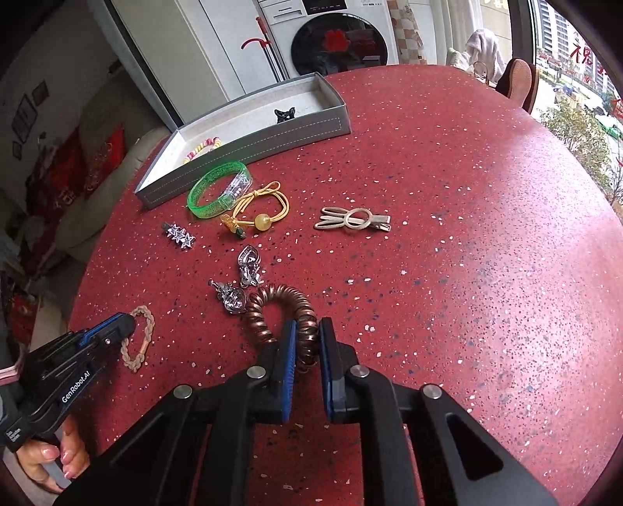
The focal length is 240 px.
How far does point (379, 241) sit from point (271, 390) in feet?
0.40

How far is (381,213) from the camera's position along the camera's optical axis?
168mm

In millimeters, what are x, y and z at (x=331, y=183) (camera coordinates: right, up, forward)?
(23, 71, 199)

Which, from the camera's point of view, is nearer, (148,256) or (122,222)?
(148,256)

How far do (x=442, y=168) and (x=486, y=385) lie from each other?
175 millimetres

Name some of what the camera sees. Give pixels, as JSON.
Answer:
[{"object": "coiled copper-brown hair tie", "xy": [284, 307]}]

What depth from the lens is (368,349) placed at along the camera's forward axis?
0.12m

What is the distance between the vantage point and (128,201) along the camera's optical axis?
35.6cm

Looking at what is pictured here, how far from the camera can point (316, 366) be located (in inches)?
4.96

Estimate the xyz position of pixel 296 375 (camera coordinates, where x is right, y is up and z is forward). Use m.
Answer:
(-0.005, -0.063, 0.127)

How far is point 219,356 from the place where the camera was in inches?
5.75

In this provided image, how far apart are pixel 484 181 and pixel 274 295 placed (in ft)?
0.65

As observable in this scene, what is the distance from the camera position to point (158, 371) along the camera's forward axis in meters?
0.15

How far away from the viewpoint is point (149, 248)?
238 millimetres

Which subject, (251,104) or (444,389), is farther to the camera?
(251,104)

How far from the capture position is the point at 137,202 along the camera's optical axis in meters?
0.33

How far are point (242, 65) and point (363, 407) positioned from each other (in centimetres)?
145.2
